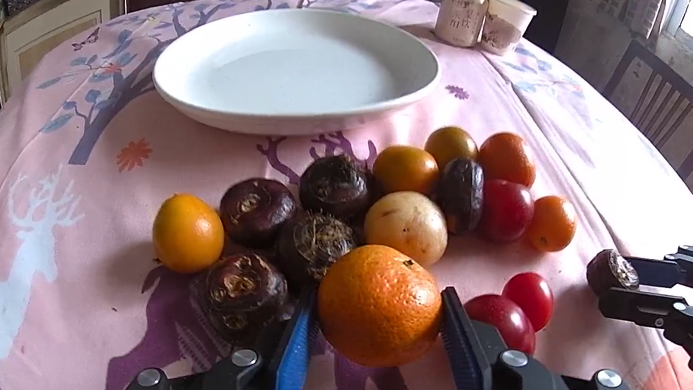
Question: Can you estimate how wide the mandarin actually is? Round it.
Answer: 0.04 m

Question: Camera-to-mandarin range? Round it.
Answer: 0.10 m

